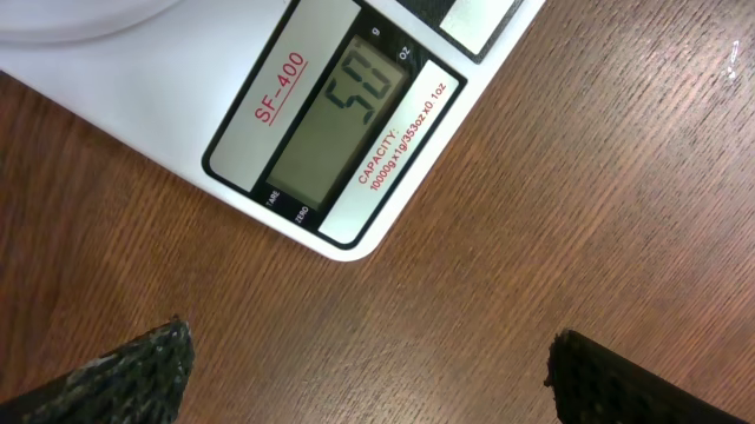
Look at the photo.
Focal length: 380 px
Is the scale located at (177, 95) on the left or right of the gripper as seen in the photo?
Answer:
Left.
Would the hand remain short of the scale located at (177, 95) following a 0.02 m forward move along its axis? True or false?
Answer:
True.
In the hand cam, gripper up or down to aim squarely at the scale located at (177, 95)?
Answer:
Up.
